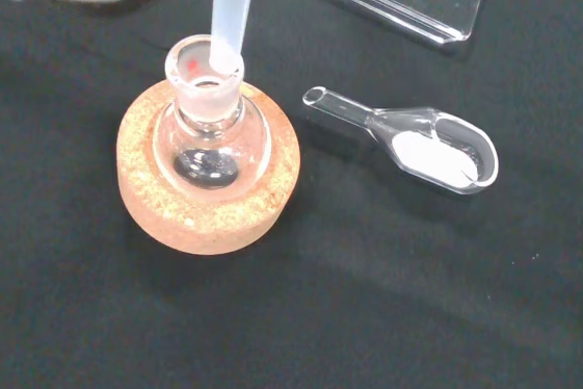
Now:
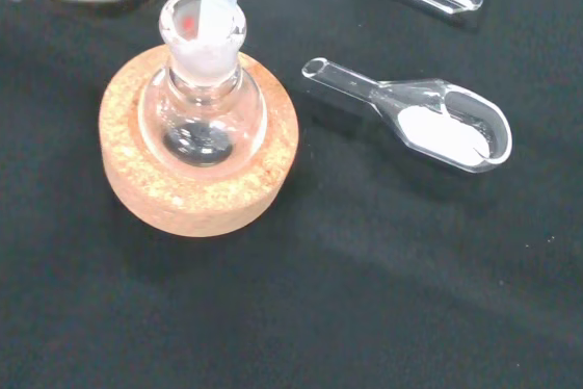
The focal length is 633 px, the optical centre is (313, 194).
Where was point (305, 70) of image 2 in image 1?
[305, 98]
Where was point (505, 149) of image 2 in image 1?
[492, 172]
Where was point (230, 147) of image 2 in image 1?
[237, 171]
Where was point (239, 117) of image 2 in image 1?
[245, 143]
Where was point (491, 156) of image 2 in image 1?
[478, 179]
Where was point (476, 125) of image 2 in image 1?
[465, 149]
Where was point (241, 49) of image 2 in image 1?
[245, 81]
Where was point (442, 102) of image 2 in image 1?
[433, 128]
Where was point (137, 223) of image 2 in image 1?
[150, 241]
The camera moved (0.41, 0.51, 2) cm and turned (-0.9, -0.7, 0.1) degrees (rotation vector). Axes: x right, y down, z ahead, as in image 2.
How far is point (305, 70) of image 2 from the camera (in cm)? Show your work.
Same point in image 1: (305, 98)
Lens distortion: small
Corrected for the turn = (305, 98) rotated by (0.9, 0.7, -0.1) degrees = (313, 88)
Shift in y = 88 - 70 = 18 px
Pixels from centre = 88 - 194 = -106 px
Depth = (focal length * move down - pixels from centre * move ahead) / shift = (633 * 0.51 - (-106) * 2) / 18 = (322.83 - (-212)) / 18 = 534.83 / 18 = 29.7 cm
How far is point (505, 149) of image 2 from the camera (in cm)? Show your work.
Same point in image 1: (492, 172)
Lens distortion: small
Corrected for the turn = (492, 172) rotated by (0.9, 0.7, -0.1) degrees = (500, 162)
Shift in y = 162 - 149 = 13 px
Pixels from centre = 162 - 194 = -32 px
Depth = (focal length * move down - pixels from centre * move ahead) / shift = (633 * 0.51 - (-32) * 2) / 13 = (322.83 - (-64)) / 13 = 386.83 / 13 = 29.8 cm
